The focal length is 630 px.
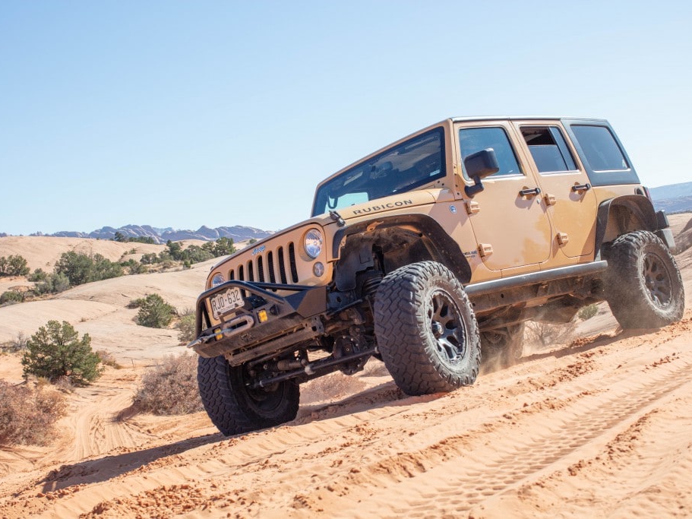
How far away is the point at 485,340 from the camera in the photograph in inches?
289

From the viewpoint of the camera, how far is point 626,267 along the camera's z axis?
655cm

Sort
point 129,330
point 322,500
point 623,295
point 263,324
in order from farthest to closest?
point 129,330 → point 623,295 → point 263,324 → point 322,500

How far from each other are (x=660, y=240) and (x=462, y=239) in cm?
339

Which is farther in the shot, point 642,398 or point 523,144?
point 523,144

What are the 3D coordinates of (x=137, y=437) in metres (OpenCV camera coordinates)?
(-2.99, 2.54, 8.90)

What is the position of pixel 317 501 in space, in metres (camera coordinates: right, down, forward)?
(-0.12, 0.97, 2.50)

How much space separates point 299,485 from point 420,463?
1.81 feet

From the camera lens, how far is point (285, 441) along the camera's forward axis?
4002mm

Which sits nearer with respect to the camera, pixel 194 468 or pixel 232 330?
pixel 194 468

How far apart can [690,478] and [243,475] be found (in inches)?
80.4

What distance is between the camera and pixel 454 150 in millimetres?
5403

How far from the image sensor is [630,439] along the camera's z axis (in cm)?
292

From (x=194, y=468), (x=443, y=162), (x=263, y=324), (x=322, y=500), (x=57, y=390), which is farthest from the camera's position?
(x=57, y=390)

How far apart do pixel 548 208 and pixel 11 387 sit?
9.11m

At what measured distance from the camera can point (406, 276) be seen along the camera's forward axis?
435cm

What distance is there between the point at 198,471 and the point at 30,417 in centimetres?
748

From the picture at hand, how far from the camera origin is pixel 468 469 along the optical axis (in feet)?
9.04

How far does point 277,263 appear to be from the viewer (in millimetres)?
4719

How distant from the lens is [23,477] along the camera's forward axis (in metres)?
5.97

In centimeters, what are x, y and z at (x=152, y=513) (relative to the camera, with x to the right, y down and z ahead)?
(-85, 112, 275)

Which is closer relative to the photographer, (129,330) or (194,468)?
(194,468)

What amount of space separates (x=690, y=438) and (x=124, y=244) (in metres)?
80.3
